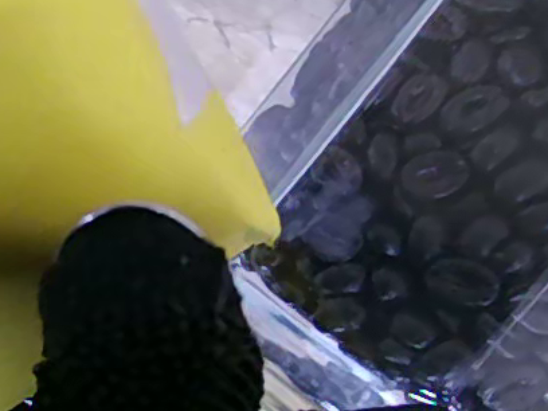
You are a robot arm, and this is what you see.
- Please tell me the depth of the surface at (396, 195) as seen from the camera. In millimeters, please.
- about 153 millimeters
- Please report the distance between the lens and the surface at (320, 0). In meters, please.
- about 0.319 meters
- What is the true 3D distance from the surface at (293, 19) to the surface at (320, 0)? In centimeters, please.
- about 3.1 centimeters
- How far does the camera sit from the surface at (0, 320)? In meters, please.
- about 0.124 meters
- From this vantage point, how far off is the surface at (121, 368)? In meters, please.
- about 0.090 meters
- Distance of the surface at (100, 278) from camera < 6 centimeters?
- no
